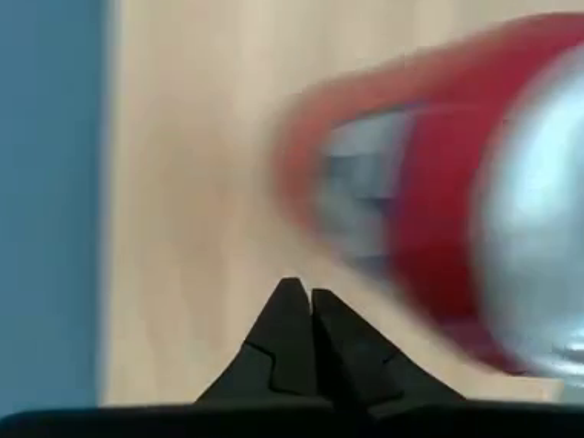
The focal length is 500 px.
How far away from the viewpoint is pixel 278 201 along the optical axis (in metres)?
0.180

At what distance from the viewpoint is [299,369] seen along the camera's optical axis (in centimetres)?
6.9

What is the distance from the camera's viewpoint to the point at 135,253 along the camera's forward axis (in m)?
0.171

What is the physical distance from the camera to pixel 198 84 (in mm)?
168

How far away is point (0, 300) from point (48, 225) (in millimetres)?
39

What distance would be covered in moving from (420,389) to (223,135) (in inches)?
4.98

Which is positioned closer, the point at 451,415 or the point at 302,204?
the point at 451,415

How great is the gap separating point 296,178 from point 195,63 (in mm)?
53

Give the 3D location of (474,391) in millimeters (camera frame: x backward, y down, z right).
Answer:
(-213, 73, 77)

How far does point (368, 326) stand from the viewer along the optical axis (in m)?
0.085

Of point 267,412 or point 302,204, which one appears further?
point 302,204

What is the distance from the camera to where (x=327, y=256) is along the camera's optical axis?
186mm

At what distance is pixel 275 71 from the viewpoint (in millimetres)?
173

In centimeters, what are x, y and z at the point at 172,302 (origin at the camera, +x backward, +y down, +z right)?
(-17.7, 3.0, -4.3)

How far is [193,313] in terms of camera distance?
17.9 centimetres

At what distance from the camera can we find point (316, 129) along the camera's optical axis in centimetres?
17.8

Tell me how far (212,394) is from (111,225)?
12.2cm

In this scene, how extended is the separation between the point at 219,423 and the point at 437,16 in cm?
18.2

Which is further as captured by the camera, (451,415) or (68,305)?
(68,305)

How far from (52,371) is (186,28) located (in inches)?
6.28

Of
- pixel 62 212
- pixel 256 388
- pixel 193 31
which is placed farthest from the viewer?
pixel 62 212

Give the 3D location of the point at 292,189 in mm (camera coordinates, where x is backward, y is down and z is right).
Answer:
(-180, -11, 0)

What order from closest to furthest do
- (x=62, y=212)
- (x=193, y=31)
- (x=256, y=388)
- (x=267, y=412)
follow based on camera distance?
1. (x=267, y=412)
2. (x=256, y=388)
3. (x=193, y=31)
4. (x=62, y=212)
